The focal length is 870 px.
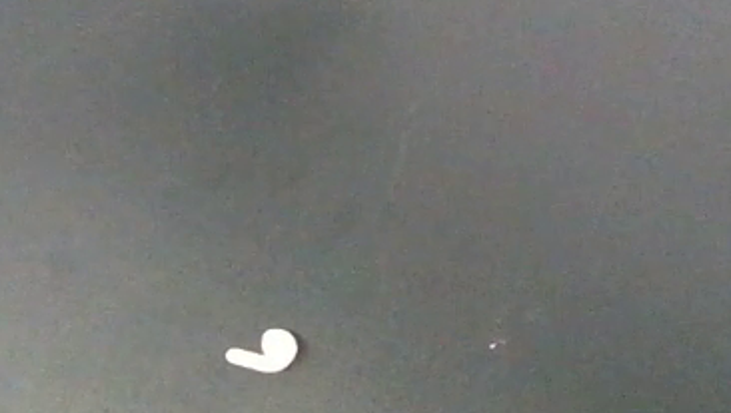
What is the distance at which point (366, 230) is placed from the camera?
43.1 cm

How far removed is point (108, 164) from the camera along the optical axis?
45.7cm

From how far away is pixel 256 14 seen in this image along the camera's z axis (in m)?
0.501

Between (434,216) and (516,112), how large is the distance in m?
0.076

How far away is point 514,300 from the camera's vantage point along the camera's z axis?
1.349 feet

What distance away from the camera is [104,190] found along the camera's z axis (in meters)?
0.449

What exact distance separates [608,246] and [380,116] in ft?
0.437

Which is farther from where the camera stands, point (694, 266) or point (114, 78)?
point (114, 78)

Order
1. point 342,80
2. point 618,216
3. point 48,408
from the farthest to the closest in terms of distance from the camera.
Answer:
1. point 342,80
2. point 618,216
3. point 48,408

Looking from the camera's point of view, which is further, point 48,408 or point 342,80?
point 342,80

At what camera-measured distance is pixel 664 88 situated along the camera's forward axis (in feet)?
1.519

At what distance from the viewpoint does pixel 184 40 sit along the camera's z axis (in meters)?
0.495

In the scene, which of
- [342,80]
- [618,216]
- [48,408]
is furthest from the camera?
[342,80]

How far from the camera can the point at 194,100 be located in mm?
474

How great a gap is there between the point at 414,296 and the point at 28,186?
0.698 ft

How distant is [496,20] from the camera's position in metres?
0.490

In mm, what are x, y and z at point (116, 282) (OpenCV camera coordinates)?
(-123, 37, 424)

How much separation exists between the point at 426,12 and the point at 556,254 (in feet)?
0.537

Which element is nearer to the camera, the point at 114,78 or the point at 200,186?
the point at 200,186

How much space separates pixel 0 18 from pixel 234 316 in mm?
252

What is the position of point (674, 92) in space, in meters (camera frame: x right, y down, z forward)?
(0.162, -0.061, 0.462)

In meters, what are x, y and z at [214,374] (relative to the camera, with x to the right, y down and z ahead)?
(-0.069, 0.076, 0.400)

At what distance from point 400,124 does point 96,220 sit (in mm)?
166
